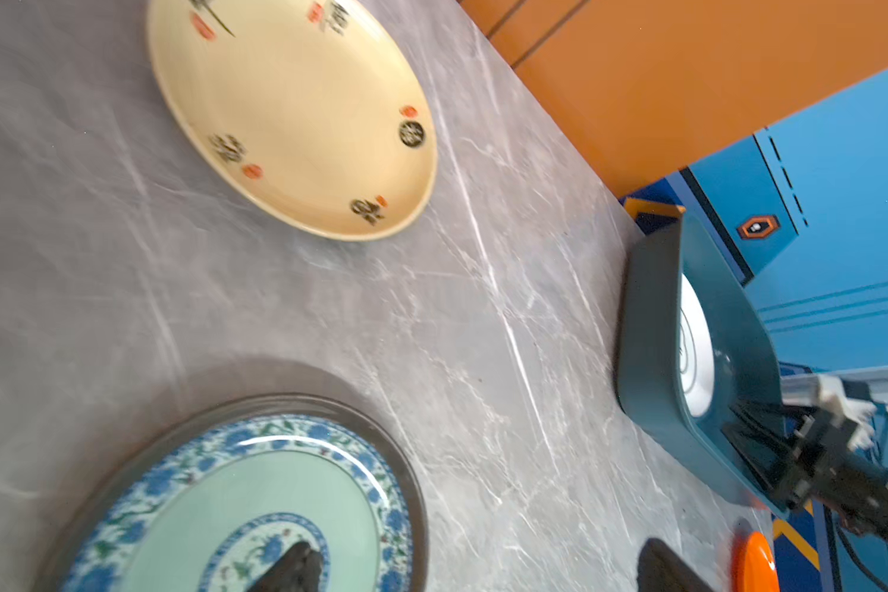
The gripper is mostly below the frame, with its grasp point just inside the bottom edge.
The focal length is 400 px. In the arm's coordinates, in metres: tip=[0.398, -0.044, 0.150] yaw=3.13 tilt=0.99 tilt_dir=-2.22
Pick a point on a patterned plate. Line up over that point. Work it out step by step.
Patterned plate: pixel (281, 469)
Where the gripper would land: (283, 511)
Gap right in the image ≈ -0.004 m
Gap up in the image ≈ 0.018 m
Image right, in the arm's axes = (cos(yaw), sin(yaw)) = (cos(3.13), sin(3.13)) = (-1.000, 0.012)
Image up, in the arm's axes = (-sin(yaw), cos(yaw)) = (-0.012, -1.000)
Move = gap right × image right + gap up × image up = -0.004 × (-1.000, 0.012) + 0.018 × (-0.012, -1.000) = (0.004, -0.018) m
Target = tip + move = (0.398, -0.044) + (0.004, -0.018) = (0.402, -0.062) m
Distance to move = √(0.004² + (-0.018)²) = 0.018 m
Lined up to begin with (within 0.02 m)? 0.018 < 0.02, so yes
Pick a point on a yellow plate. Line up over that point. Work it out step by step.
Yellow plate: pixel (289, 82)
Where the gripper would land: (283, 511)
Gap right in the image ≈ -0.024 m
Gap up in the image ≈ 0.217 m
Image right, in the arm's axes = (cos(yaw), sin(yaw)) = (cos(3.13), sin(3.13)) = (-1.000, 0.012)
Image up, in the arm's axes = (-sin(yaw), cos(yaw)) = (-0.012, -1.000)
Move = gap right × image right + gap up × image up = -0.024 × (-1.000, 0.012) + 0.217 × (-0.012, -1.000) = (0.021, -0.217) m
Target = tip + move = (0.398, -0.044) + (0.021, -0.217) = (0.419, -0.261) m
Distance to move = √(0.021² + (-0.217)²) = 0.218 m
Lined up to begin with (within 0.02 m)? 0.218 ≥ 0.02, so no
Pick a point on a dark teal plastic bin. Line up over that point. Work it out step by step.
Dark teal plastic bin: pixel (678, 248)
Where the gripper would land: (283, 511)
Gap right in the image ≈ 0.326 m
Gap up in the image ≈ 0.210 m
Image right, in the arm's axes = (cos(yaw), sin(yaw)) = (cos(3.13), sin(3.13)) = (-1.000, 0.012)
Image up, in the arm's axes = (-sin(yaw), cos(yaw)) = (-0.012, -1.000)
Move = gap right × image right + gap up × image up = 0.326 × (-1.000, 0.012) + 0.210 × (-0.012, -1.000) = (-0.329, -0.206) m
Target = tip + move = (0.398, -0.044) + (-0.329, -0.206) = (0.069, -0.250) m
Distance to move = √((-0.329)² + (-0.206)²) = 0.388 m
Lined up to begin with (within 0.02 m)? 0.388 ≥ 0.02, so no
